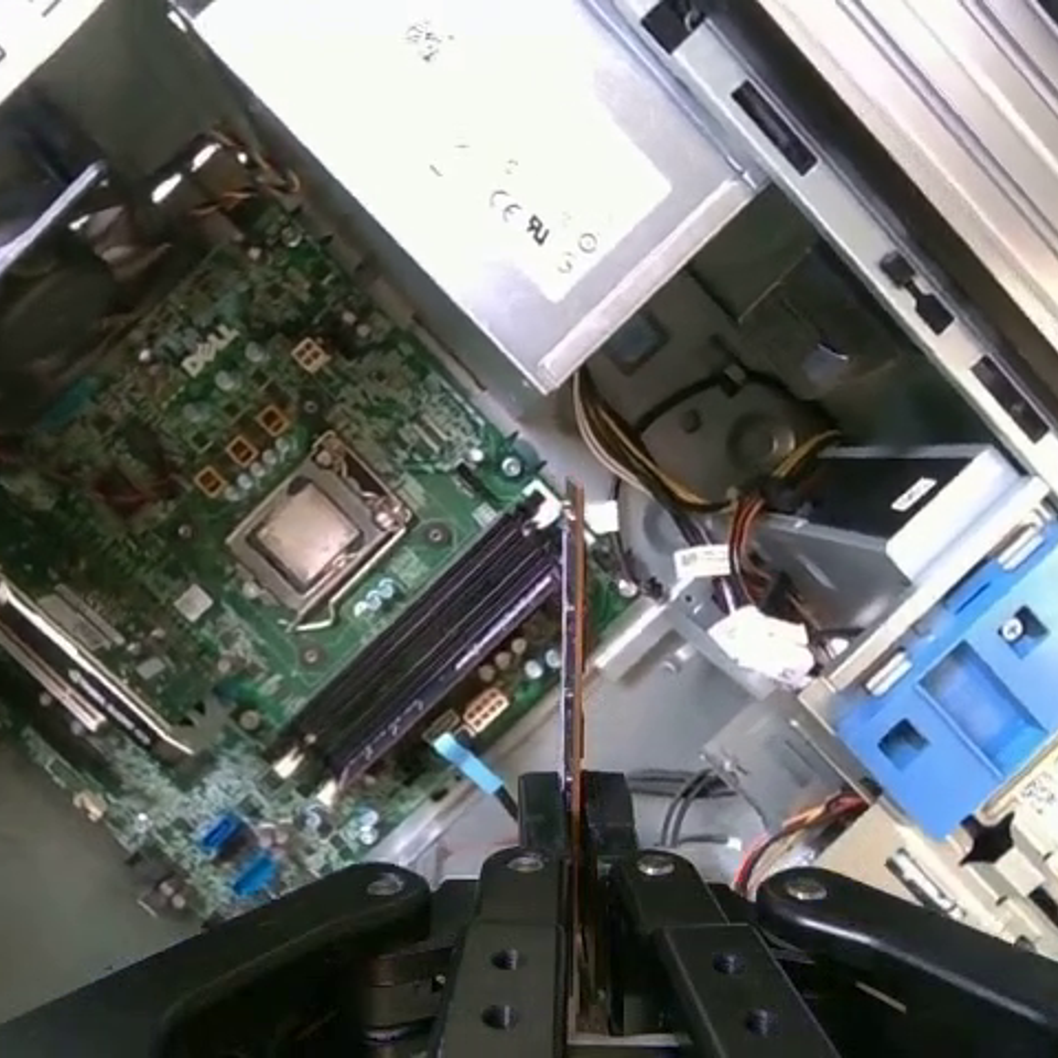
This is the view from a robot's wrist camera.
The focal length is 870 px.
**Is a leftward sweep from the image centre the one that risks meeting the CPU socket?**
yes

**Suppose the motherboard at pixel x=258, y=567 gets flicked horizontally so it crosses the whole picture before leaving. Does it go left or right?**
right

